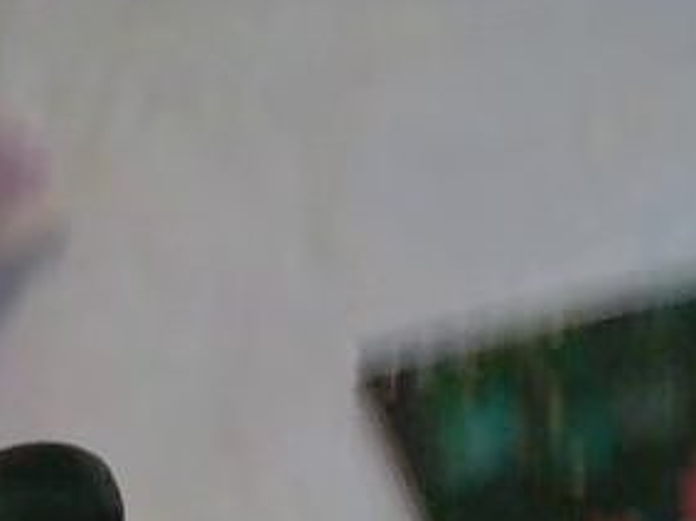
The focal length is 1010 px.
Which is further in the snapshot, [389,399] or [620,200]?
[620,200]

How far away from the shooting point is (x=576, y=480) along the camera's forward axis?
1.032ft

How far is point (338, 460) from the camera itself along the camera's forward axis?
0.343 meters

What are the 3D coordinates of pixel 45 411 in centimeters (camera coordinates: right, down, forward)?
(-11.5, 5.8, 38.0)

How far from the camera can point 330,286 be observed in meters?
0.431

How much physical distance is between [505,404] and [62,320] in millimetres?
196

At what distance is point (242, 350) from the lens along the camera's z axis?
1.316ft

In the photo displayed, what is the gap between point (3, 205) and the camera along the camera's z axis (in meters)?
0.426

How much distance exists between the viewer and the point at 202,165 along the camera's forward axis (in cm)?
53.4

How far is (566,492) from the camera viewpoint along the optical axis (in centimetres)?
31.1

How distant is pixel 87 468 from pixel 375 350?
11.72 inches

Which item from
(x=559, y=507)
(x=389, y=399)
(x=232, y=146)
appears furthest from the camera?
(x=232, y=146)

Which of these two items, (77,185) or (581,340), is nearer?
(581,340)

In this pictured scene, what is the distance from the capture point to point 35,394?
1.279 feet

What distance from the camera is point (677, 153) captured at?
489 millimetres

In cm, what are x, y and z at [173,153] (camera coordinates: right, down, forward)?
(-9.3, -5.5, 54.8)

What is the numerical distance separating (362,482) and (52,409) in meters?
0.128

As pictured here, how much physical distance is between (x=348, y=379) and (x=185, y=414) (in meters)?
0.062

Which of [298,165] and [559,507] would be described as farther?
[298,165]

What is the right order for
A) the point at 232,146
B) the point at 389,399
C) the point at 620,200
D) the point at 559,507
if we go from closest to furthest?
the point at 559,507, the point at 389,399, the point at 620,200, the point at 232,146

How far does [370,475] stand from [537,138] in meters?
0.240

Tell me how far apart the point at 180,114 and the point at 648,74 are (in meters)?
0.259

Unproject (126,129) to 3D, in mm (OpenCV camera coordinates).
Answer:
(-124, -72, 580)
